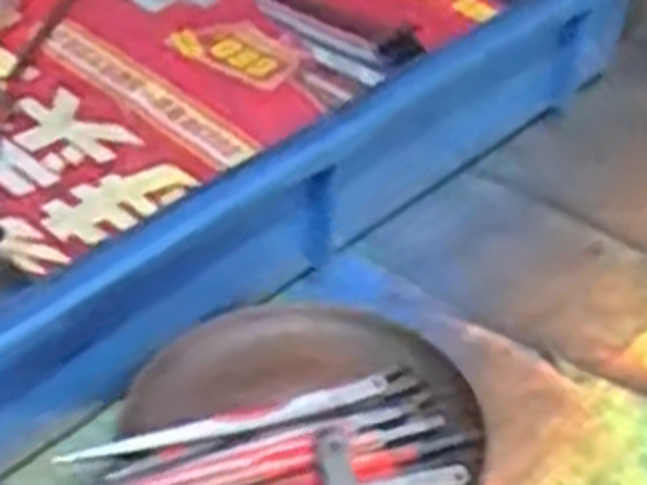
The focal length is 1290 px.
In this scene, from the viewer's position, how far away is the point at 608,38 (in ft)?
1.837

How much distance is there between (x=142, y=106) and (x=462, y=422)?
21.8cm

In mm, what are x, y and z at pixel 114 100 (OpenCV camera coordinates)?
(-88, -60, 553)

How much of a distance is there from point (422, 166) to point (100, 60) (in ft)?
0.525

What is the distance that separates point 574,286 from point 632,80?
0.146 meters

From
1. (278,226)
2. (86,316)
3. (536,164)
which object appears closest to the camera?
(86,316)

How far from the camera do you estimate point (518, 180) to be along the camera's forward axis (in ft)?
1.771

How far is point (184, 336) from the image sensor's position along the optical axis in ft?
1.459

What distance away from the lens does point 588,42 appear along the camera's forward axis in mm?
545

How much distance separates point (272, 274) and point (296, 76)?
0.422 feet

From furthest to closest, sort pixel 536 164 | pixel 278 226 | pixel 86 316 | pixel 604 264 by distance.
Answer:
pixel 536 164
pixel 604 264
pixel 278 226
pixel 86 316

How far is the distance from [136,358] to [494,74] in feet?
0.571

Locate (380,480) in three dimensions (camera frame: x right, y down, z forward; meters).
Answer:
(0.018, 0.073, 0.394)

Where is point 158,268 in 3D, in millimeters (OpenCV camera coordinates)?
(-50, 8, 391)

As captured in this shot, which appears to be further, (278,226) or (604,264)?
(604,264)

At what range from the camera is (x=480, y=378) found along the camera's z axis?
453mm

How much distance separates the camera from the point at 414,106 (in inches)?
18.14

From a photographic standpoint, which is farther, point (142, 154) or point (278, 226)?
point (142, 154)

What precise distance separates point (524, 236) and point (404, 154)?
76 mm

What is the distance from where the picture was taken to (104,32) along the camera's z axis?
1.956ft

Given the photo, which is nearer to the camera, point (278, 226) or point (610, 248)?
point (278, 226)

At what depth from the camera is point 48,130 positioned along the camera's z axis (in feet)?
1.763

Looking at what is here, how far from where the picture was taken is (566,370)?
1.481 feet
